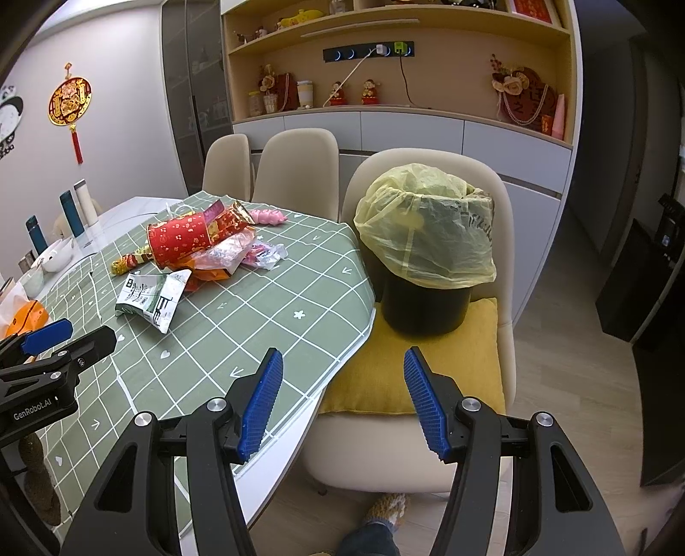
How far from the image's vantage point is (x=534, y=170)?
2.267ft

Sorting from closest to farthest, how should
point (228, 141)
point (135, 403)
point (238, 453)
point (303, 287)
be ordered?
1. point (238, 453)
2. point (135, 403)
3. point (303, 287)
4. point (228, 141)

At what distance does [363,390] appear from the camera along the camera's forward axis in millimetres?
489

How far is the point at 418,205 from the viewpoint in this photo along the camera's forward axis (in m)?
0.361

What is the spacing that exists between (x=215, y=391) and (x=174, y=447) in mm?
191

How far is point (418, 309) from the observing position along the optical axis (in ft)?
1.521

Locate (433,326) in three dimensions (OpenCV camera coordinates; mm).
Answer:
(170, 73, 478)

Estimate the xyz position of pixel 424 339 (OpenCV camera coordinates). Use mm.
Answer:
(160, 103, 499)

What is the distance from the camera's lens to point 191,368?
0.247 metres

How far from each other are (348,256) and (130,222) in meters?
0.782

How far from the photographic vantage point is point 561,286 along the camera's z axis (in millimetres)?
1433

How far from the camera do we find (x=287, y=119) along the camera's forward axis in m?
1.075

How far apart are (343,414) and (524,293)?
0.969m

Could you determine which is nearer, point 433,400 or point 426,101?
point 433,400

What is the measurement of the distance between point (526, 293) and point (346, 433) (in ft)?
3.253

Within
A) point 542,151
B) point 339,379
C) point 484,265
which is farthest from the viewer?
point 542,151

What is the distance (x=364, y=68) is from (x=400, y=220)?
116.0 centimetres

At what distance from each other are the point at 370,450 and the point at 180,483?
402 millimetres

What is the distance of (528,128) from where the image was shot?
2.527 feet

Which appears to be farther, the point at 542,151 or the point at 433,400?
the point at 542,151

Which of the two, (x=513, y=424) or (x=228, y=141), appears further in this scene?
(x=228, y=141)

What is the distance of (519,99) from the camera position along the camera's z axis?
717mm

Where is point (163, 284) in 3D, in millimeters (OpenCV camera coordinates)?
(-222, -4, 272)
